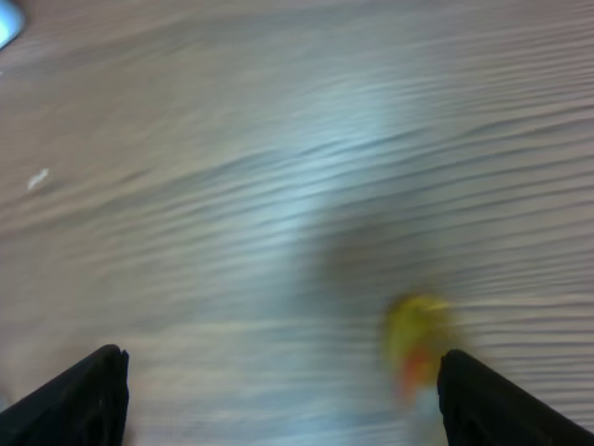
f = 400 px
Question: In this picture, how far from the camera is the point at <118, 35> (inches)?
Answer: Approximately 11.3 inches.

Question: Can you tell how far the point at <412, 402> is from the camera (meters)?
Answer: Approximately 0.281 meters.

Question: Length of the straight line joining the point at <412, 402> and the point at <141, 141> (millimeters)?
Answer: Approximately 268 millimeters.

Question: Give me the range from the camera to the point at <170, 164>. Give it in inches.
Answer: Approximately 11.4 inches.

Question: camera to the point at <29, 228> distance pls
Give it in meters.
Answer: Approximately 0.305 meters.

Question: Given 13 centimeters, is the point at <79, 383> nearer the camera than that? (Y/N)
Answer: Y.

